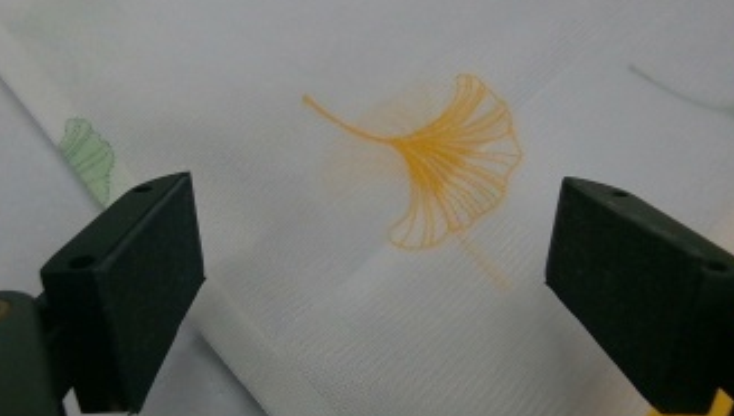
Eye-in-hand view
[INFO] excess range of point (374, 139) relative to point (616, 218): 5 cm
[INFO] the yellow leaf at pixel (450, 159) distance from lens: 13 cm
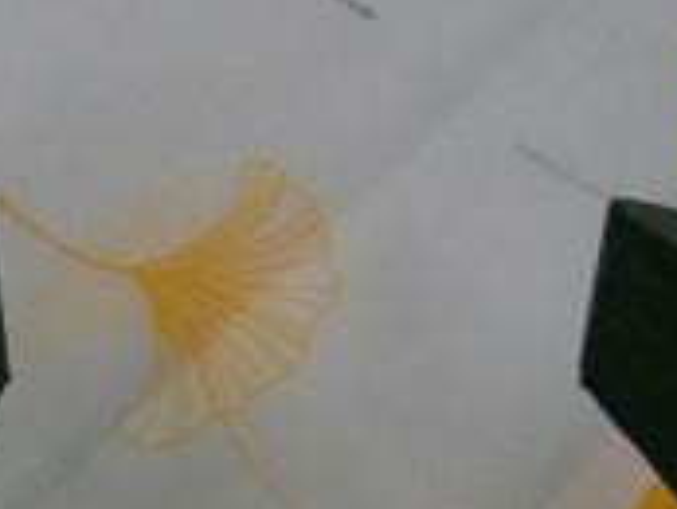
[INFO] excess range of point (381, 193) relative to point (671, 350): 6 cm
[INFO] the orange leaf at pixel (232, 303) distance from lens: 14 cm
